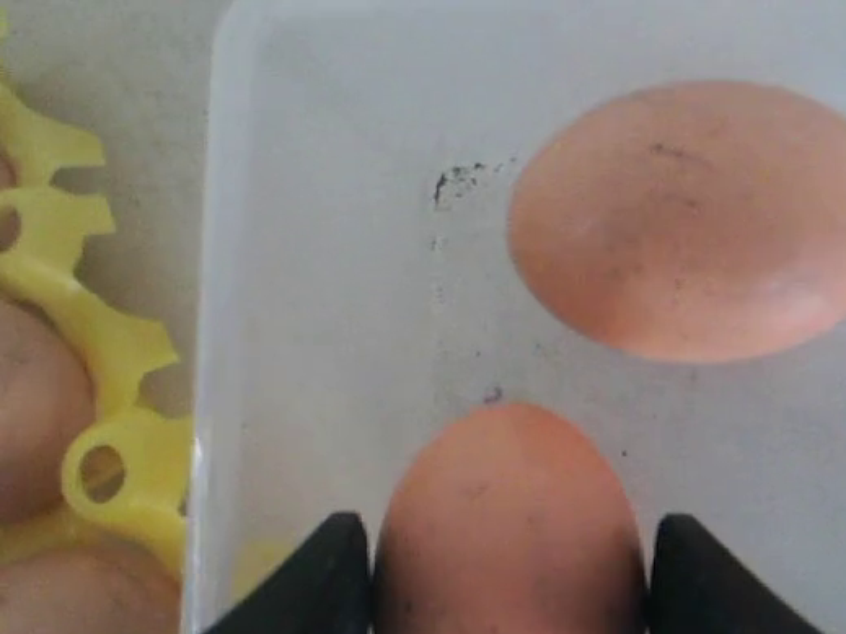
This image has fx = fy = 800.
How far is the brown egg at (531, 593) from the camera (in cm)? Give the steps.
True span: about 3.8 cm
Edges: (375, 593), (644, 593)
Span in pixels = 644 - 375 = 269 px
Distance = focal length * true span / span in pixels = 800 * 3.8 / 269 = 11.3 cm
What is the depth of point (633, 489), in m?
0.146
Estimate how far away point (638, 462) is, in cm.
14.6
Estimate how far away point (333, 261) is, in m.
0.170
